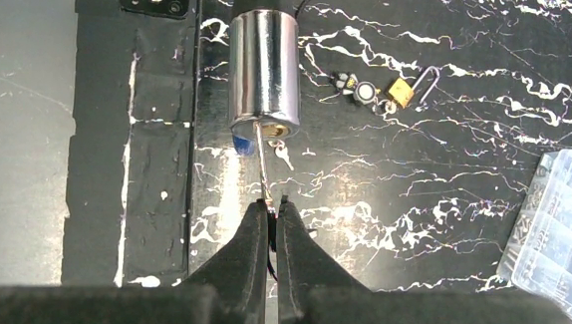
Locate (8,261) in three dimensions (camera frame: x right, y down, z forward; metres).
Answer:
(-0.261, 0.094, 0.400)

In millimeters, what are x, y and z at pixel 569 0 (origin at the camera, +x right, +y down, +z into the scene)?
(432, -246, 654)

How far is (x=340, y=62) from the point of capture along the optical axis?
522 mm

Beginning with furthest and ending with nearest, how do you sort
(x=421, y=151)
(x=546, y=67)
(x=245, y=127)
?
(x=546, y=67) > (x=421, y=151) > (x=245, y=127)

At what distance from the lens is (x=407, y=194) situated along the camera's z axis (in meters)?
0.549

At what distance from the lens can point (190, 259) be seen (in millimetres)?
457

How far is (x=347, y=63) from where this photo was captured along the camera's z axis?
0.524 metres

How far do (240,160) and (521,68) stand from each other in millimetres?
433

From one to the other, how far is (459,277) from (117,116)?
46.7cm

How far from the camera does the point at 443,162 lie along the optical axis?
56.9cm

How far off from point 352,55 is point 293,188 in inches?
7.05

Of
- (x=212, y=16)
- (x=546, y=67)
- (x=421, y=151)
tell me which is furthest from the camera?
(x=546, y=67)

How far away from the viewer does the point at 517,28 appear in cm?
61.8

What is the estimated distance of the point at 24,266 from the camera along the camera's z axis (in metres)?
0.404

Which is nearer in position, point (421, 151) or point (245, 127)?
point (245, 127)

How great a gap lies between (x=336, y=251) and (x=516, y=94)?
350 millimetres

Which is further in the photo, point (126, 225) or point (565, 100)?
point (565, 100)

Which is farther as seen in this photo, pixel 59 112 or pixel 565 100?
pixel 565 100

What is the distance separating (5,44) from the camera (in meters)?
0.403

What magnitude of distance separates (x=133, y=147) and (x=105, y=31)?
12.1 centimetres

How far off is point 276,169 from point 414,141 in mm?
188

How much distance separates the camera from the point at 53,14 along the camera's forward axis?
16.42 inches

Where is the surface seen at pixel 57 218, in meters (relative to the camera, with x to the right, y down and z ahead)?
(-0.222, 0.055, 0.415)
